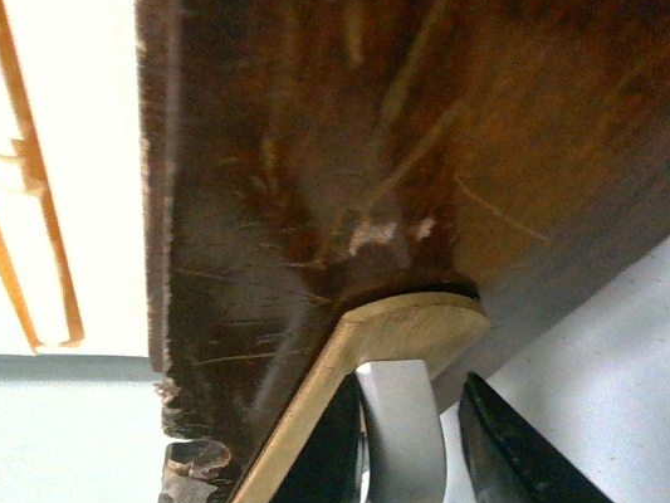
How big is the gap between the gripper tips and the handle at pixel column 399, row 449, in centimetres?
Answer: 1.5 cm.
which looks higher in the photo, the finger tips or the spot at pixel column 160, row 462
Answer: The finger tips.
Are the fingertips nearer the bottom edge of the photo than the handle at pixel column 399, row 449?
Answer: No.
